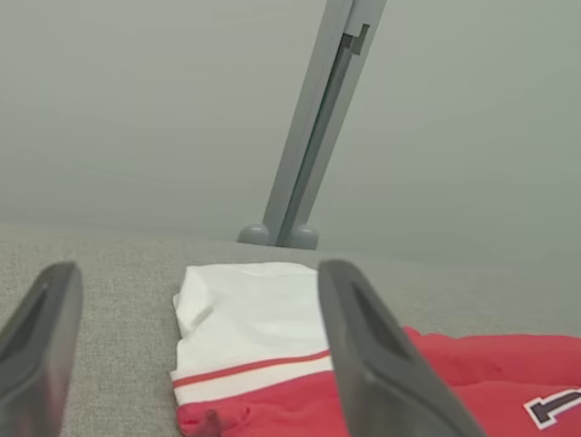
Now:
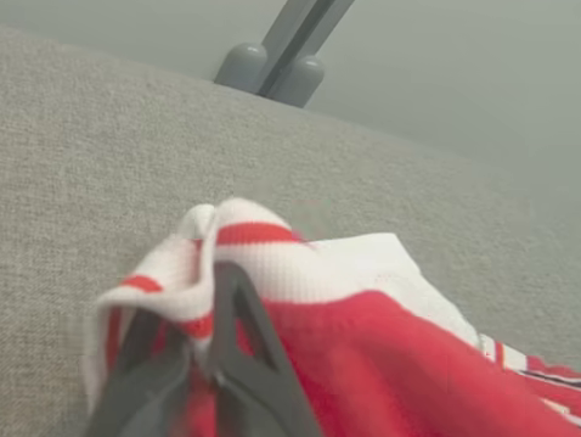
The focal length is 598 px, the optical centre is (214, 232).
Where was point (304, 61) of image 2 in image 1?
[300, 230]
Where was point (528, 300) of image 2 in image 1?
[427, 324]
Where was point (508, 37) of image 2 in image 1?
[455, 180]
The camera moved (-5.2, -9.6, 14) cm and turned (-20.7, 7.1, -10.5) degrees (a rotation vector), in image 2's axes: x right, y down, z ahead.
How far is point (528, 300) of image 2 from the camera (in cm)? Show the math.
Same point in image 1: (427, 324)
Lens distortion: small
Without the rotation = (427, 324) rotated by (20.7, -7.1, 10.5) degrees = (346, 137)
Parallax in x = 346 - 528 = -182 px
Pixels from centre = 346 - 214 = 132 px
Depth = (focal length * move right - pixels from centre * move ahead) / parallax = (598 * (-5.2) - 132 * 14) / (-182) = (-3109.6 - 1848) / (-182) = -4957.6 / (-182) = 27.2 cm
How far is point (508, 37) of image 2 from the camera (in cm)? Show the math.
Same point in image 1: (455, 180)
Lens distortion: small
Without the rotation = (455, 180) rotated by (20.7, -7.1, 10.5) degrees = (415, -4)
Parallax in x = 415 - 508 = -93 px
Pixels from centre = 415 - 214 = 201 px
Depth = (focal length * move right - pixels from centre * move ahead) / parallax = (598 * (-5.2) - 201 * 14) / (-93) = (-3109.6 - 2814) / (-93) = -5923.6 / (-93) = 63.7 cm
